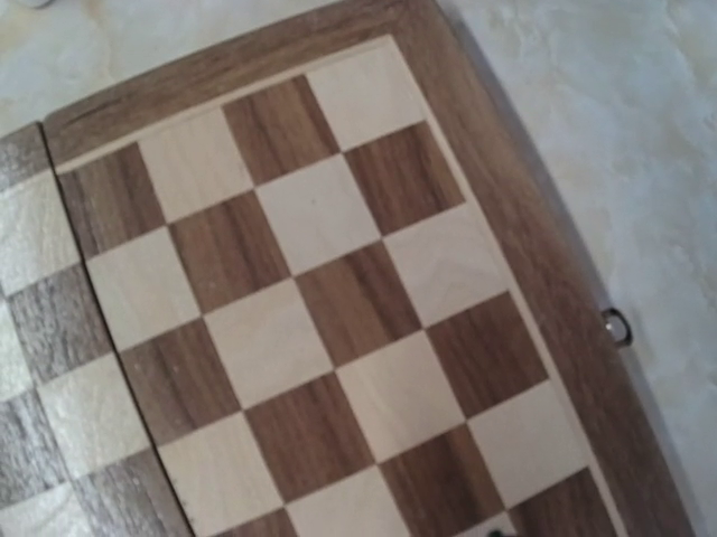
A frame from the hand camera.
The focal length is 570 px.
[request] Please report the distance between the lens and the point at (145, 122).
(1) 17.8 cm (2) 62.3 cm (3) 33.3 cm (4) 116.6 cm
[reply] 1
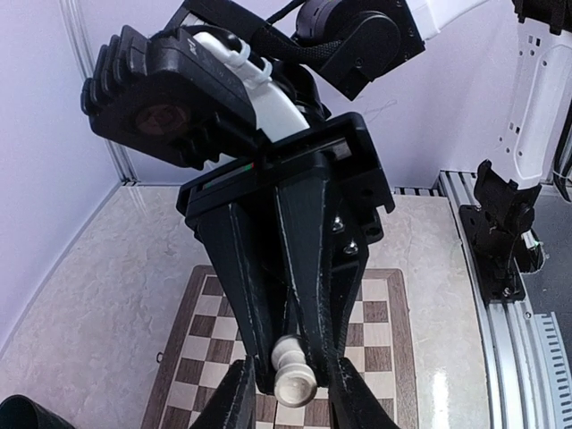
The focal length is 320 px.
[request] Please report the distance between the lens and the point at (153, 217).
(1) 38.9 cm (2) 57.1 cm (3) 83.7 cm
[reply] 2
